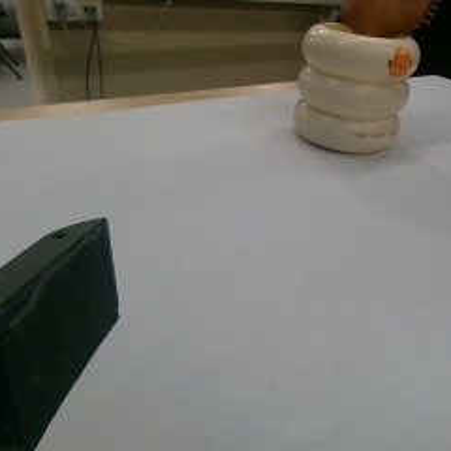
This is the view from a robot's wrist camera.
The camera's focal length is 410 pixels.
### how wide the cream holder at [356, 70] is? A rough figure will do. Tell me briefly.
Something like 10 cm.

